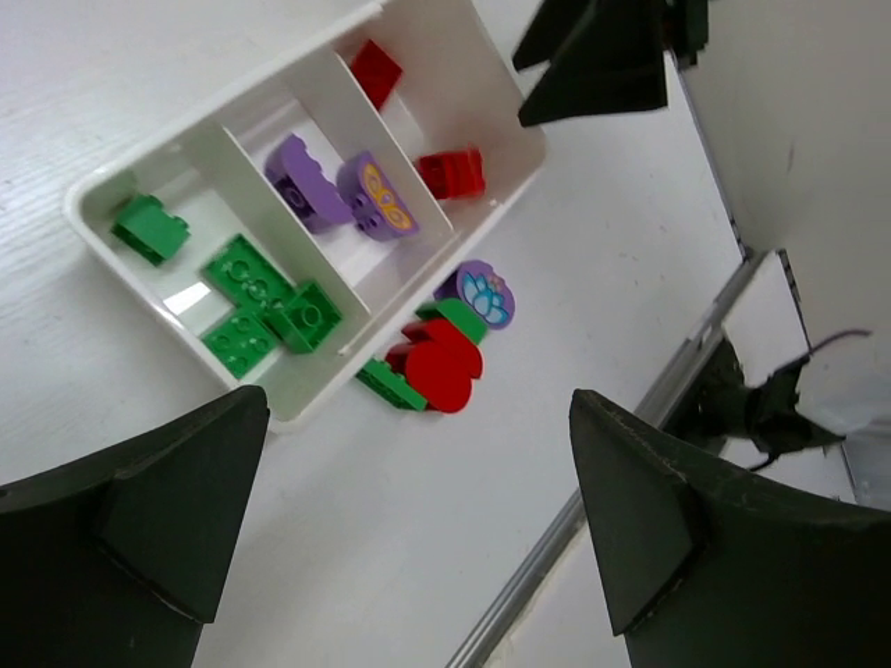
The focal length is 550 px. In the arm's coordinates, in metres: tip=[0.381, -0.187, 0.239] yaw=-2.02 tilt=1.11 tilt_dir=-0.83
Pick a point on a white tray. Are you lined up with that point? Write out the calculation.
White tray: pixel (455, 98)
Where the gripper would land if lowered straight down: (206, 394)
Offset right in the picture ≈ 0.150 m
Offset up in the picture ≈ 0.214 m
Picture right, in the arm's axes = (cos(yaw), sin(yaw)) = (cos(-2.02), sin(-2.02)) = (-0.434, -0.901)
Picture up, in the arm's axes = (-sin(yaw), cos(yaw)) = (0.901, -0.434)
Move = offset right × picture right + offset up × picture up = 0.150 × (-0.434, -0.901) + 0.214 × (0.901, -0.434) = (0.128, -0.228) m
New position = tip + move = (0.381, -0.187) + (0.128, -0.228) = (0.509, -0.415) m
Distance to move = √(0.128² + (-0.228)²) = 0.261 m
Lined up (within 0.02 m)? 0.261 ≥ 0.02, so no
